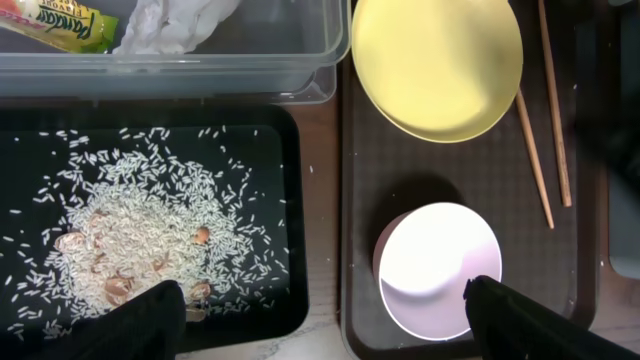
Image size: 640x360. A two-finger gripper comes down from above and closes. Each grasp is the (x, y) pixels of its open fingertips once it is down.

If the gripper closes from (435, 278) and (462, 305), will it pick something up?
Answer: Yes

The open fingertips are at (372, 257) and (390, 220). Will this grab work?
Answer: No

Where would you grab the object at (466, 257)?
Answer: [[426, 251], [449, 194]]

